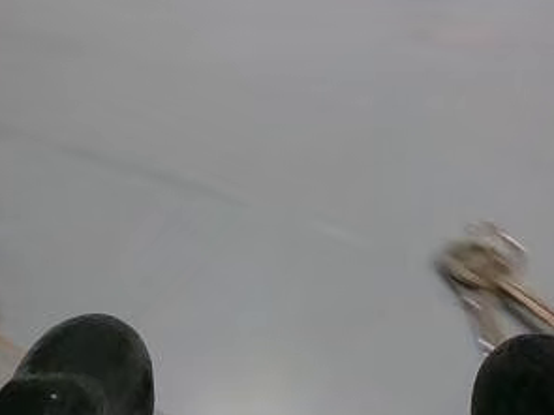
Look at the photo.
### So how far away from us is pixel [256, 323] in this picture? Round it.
24 cm

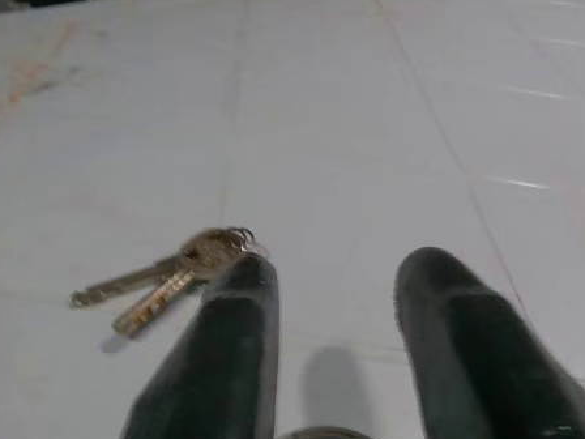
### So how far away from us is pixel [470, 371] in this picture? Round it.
7 cm

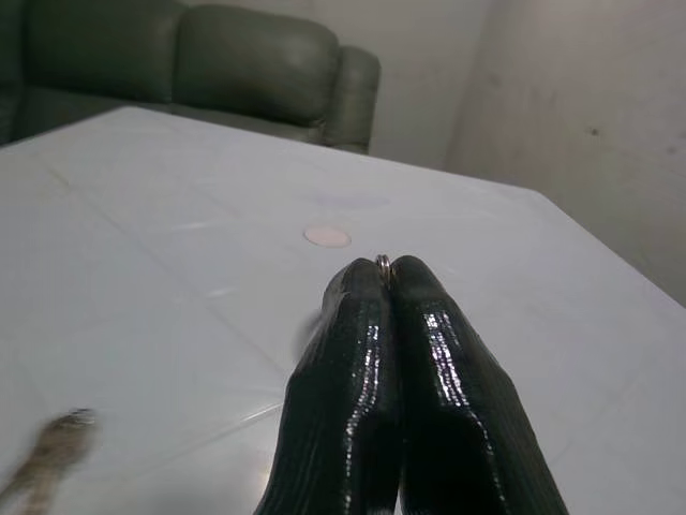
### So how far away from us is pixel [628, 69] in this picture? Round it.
82 cm

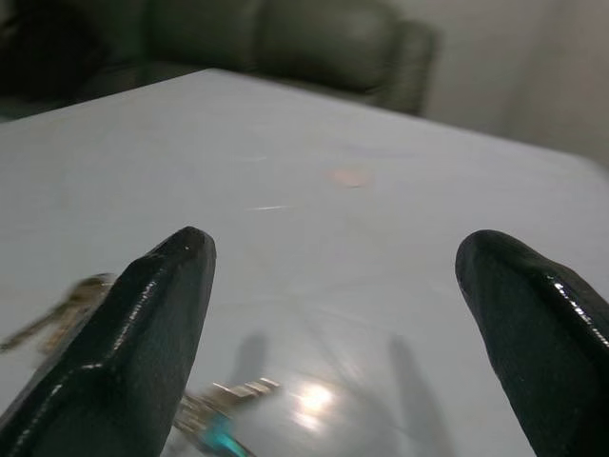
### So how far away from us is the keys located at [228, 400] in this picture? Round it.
18 cm

